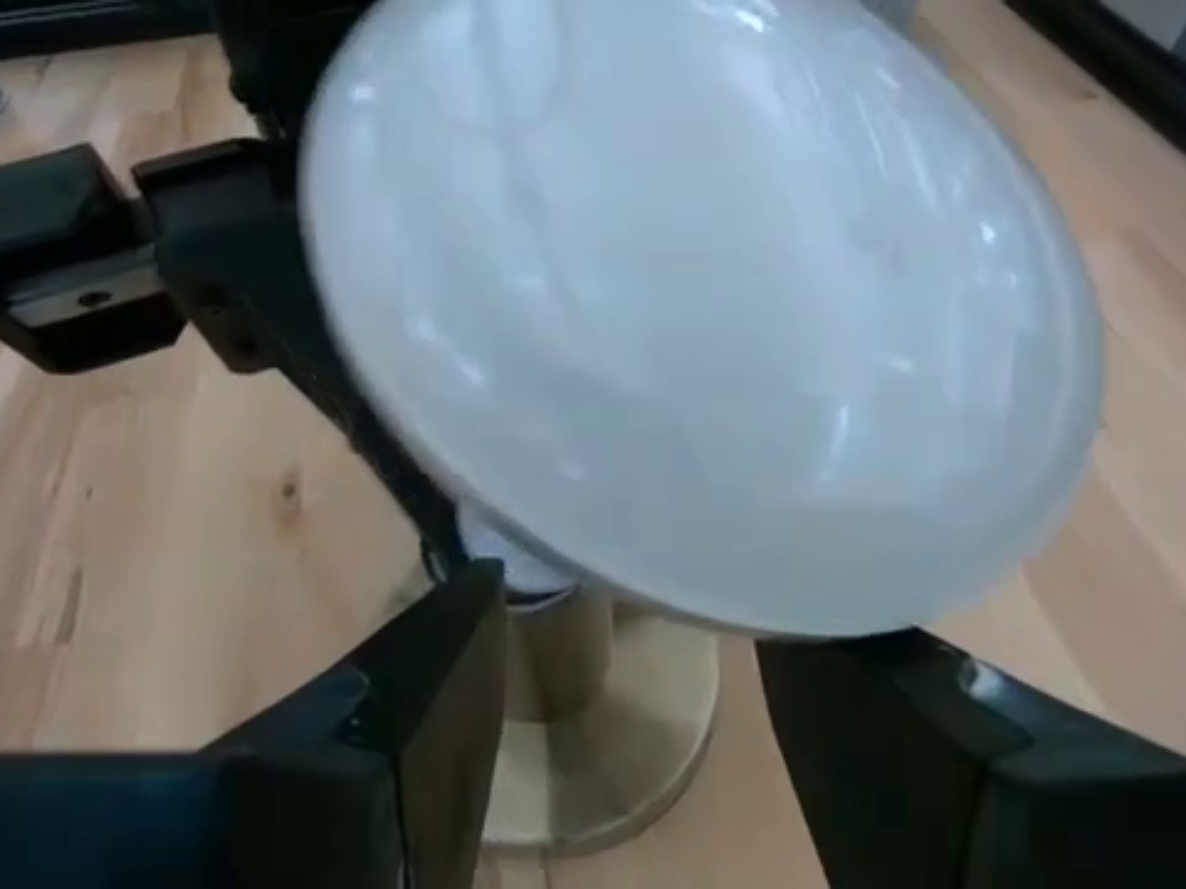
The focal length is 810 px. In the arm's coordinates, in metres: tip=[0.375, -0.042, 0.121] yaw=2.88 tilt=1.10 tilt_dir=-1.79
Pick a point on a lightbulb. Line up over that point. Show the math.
Lightbulb: pixel (710, 304)
Going straight down, the gripper lands at: (633, 588)
Offset right in the image ~ 0.009 m
Offset up in the image ~ 0.006 m
Image right, in the arm's axes = (cos(yaw), sin(yaw)) = (cos(2.88), sin(2.88)) = (-0.966, 0.259)
Image up, in the arm's axes = (-sin(yaw), cos(yaw)) = (-0.259, -0.966)
Move = offset right * image right + offset up * image up = 0.009 * (-0.966, 0.259) + 0.006 * (-0.259, -0.966) = (-0.010, -0.003) m
Goal = tip + move = (0.375, -0.042) + (-0.010, -0.003) = (0.365, -0.045) m
Length of the move = sqrt((-0.010)**2 + (-0.003)**2) = 0.010 m
Lined up already (within 0.02 m)? 0.010 < 0.02, so yes
